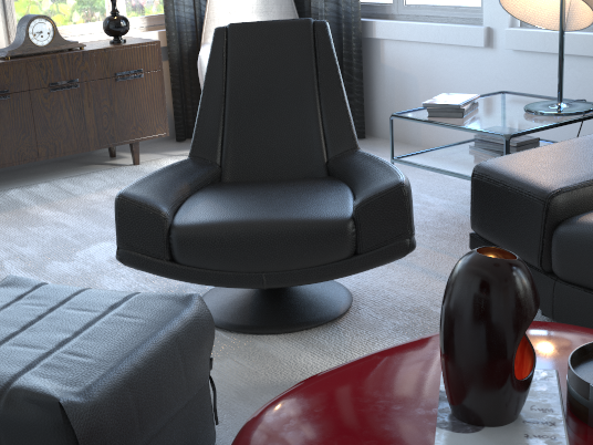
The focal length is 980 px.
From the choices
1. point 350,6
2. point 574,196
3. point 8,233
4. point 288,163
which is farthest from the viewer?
point 350,6

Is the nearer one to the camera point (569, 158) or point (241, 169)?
point (569, 158)

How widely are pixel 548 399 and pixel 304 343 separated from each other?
114 centimetres

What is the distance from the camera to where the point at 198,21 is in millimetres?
5282

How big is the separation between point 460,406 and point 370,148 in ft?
11.4

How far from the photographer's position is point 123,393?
1.78 meters

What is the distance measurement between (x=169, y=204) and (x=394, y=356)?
3.38 ft

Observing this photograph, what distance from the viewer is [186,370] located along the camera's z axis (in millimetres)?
1994

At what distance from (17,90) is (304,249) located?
2333 mm

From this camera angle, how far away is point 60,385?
171 centimetres

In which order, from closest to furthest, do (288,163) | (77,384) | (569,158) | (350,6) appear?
(77,384), (569,158), (288,163), (350,6)

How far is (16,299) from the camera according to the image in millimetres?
2128

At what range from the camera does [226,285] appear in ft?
8.83

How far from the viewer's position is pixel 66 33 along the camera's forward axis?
503 centimetres

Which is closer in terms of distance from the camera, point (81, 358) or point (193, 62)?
point (81, 358)

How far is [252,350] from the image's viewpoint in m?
2.69

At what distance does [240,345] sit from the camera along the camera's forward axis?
2724 millimetres

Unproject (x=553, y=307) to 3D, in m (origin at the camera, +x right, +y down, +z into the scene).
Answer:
(0.68, 0.23, 2.66)

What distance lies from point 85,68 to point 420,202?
175cm

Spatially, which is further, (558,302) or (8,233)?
(8,233)

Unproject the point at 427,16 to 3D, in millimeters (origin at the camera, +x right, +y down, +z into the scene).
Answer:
(625, -989, 4781)

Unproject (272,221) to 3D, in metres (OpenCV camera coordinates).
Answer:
(-0.06, 0.00, 2.64)

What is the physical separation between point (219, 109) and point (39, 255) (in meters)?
0.97
